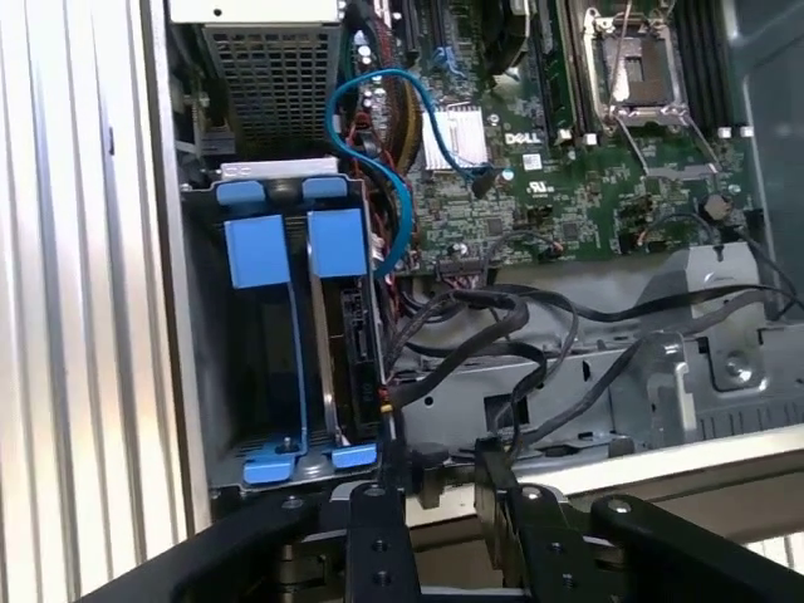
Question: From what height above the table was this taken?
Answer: 34.4 centimeters

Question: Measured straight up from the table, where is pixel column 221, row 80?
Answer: 12.6 centimeters

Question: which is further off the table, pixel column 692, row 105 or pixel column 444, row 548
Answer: pixel column 444, row 548

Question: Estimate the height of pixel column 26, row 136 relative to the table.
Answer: 0.0 centimeters

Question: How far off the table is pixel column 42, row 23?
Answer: 0.0 centimeters

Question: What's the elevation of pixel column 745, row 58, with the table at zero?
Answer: 2.4 centimeters

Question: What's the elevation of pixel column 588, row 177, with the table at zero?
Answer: 1.5 centimeters

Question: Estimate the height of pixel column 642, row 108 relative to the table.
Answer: 2.2 centimeters

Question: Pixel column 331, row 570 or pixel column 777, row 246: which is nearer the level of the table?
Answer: pixel column 777, row 246

